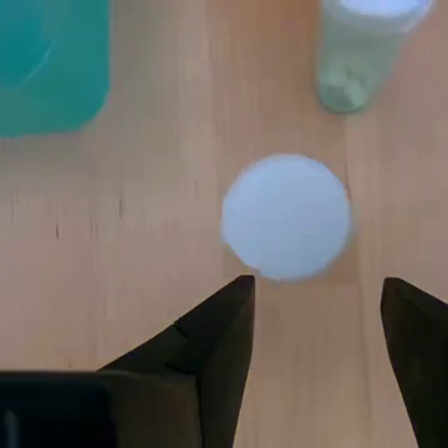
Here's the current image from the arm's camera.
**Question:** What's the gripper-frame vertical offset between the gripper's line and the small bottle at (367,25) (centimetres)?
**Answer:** up: 6.8

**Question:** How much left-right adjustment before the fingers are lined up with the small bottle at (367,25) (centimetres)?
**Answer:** right: 0.9

